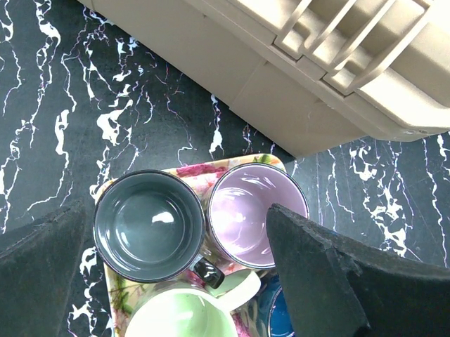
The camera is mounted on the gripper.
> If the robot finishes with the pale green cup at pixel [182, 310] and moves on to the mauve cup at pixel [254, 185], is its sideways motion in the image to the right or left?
right
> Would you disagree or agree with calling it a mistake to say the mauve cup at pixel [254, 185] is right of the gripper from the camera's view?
disagree
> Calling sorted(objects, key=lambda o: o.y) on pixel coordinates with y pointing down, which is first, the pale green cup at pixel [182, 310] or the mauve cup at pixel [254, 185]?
the mauve cup
